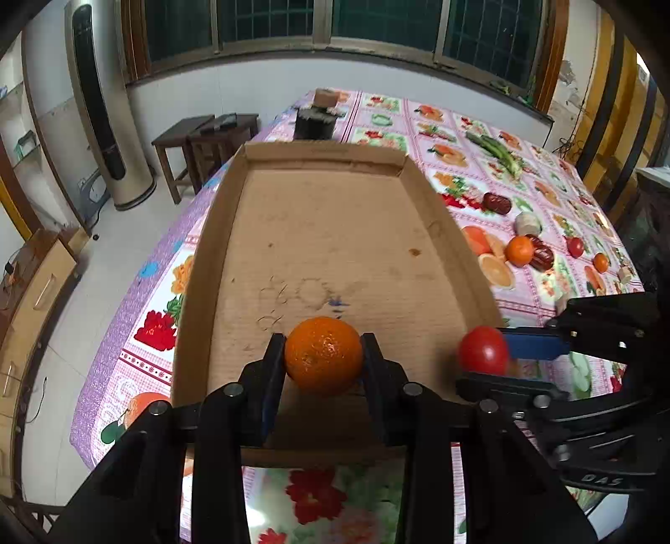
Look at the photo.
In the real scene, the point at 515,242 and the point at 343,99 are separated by 0.538 meters, point to point.
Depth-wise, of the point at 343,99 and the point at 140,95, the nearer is the point at 343,99.
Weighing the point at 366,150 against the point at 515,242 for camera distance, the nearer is the point at 515,242.
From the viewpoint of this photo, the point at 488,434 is 0.052 meters away.
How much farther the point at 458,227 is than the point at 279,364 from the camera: 0.105 meters.
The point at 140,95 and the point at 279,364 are 2.116 meters apart.
